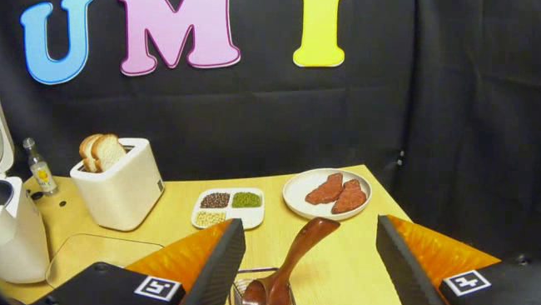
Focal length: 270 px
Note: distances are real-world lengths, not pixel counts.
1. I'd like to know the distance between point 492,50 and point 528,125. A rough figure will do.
10 in
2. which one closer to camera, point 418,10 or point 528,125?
Point 528,125
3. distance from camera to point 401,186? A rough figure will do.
37 in
